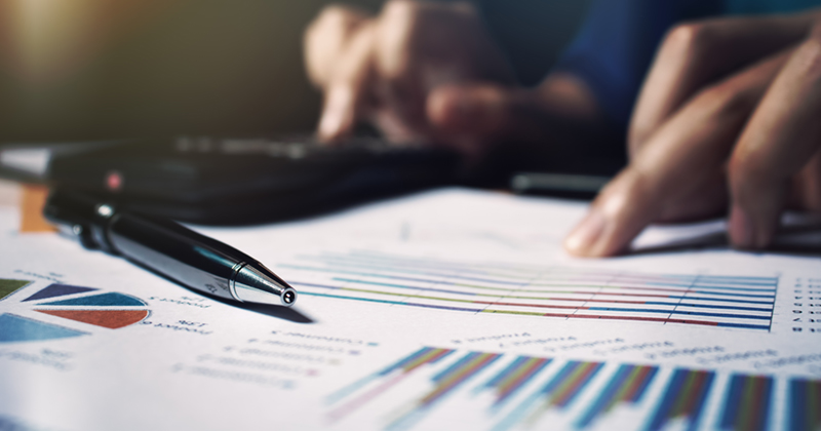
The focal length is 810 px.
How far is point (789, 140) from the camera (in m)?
0.33
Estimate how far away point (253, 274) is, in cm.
23.0
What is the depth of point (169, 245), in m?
0.26
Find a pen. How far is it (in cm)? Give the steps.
Position in the image: (166, 249)
Edge pixels: (45, 204), (296, 299)
Apparent size = sqrt((296 - 45)**2 + (299 - 204)**2) = 268 px
Actual size ~ 8.5 cm
Distance from the camera = focal length * actual size / apparent size = 810 * 8.5 / 268 = 25.7 cm
